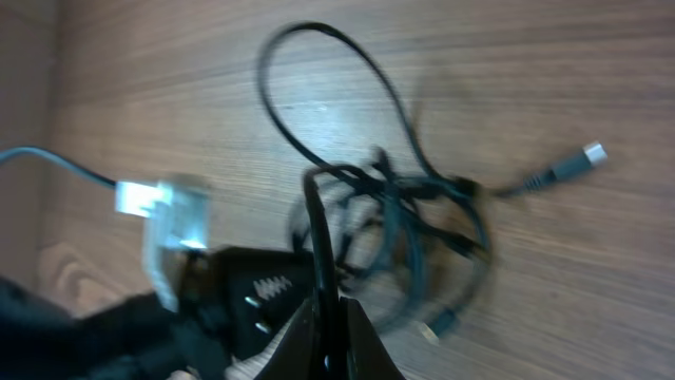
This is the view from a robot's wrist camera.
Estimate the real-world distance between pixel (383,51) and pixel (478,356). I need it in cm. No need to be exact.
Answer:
28 cm
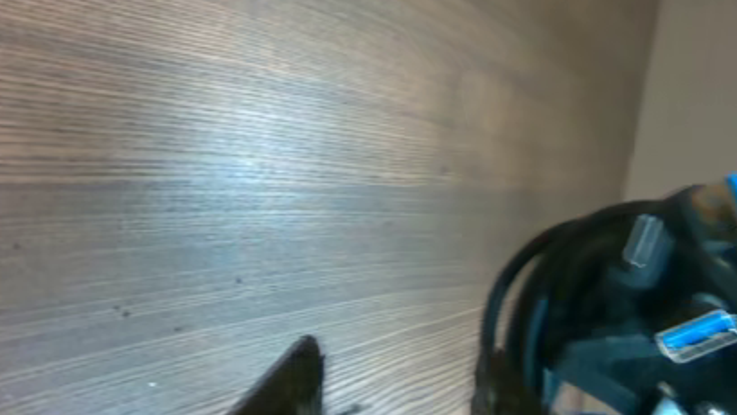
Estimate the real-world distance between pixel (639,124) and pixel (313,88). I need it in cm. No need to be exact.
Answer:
71 cm
